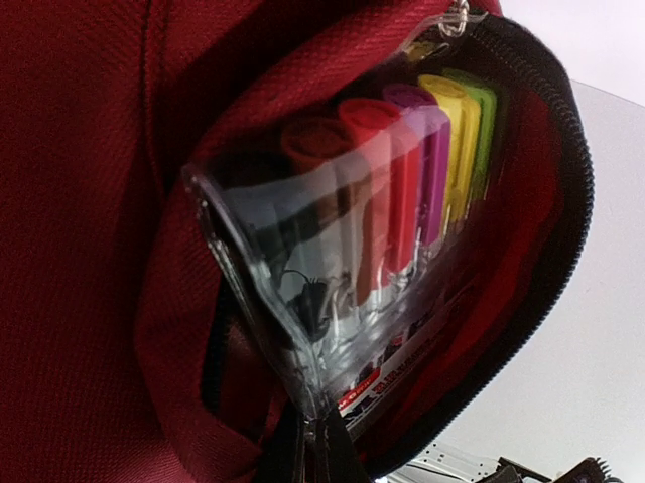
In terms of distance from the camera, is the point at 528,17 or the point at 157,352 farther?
the point at 528,17

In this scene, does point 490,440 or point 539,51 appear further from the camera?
point 490,440

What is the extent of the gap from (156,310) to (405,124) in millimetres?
64

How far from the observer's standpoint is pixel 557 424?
1.805 ft

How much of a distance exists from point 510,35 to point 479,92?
0.073 ft

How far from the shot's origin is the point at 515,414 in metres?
0.607

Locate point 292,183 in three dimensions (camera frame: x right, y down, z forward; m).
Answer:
(-0.004, -0.009, 0.061)

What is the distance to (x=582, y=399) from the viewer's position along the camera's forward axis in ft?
1.736

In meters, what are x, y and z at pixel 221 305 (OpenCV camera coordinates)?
(-0.018, 0.014, 0.066)

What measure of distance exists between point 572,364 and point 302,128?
79.7 centimetres

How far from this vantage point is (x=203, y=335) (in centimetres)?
6.5

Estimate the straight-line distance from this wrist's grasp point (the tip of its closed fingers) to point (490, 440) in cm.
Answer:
79.8

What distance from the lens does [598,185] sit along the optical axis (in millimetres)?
543

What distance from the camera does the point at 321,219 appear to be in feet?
0.208

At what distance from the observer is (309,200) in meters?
0.061

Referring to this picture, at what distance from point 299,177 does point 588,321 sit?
777 mm

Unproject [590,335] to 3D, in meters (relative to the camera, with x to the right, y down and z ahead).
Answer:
(0.582, 0.211, 0.539)

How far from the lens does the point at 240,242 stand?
0.056 metres

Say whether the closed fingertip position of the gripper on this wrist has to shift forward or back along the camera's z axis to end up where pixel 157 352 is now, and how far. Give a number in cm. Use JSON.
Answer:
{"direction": "back", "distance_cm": 2.9}

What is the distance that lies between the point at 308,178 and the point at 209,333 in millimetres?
36

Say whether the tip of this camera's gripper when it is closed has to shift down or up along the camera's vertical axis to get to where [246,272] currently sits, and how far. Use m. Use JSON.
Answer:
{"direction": "up", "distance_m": 0.045}

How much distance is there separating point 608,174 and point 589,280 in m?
0.227

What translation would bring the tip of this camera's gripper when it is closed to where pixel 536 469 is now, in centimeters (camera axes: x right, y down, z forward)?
(52.5, 50.0, 46.4)

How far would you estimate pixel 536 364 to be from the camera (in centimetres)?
59.7

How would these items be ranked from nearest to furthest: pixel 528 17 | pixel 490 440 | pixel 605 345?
pixel 528 17 < pixel 605 345 < pixel 490 440

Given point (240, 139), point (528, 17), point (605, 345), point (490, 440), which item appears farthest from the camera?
point (490, 440)

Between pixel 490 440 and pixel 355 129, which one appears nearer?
pixel 355 129
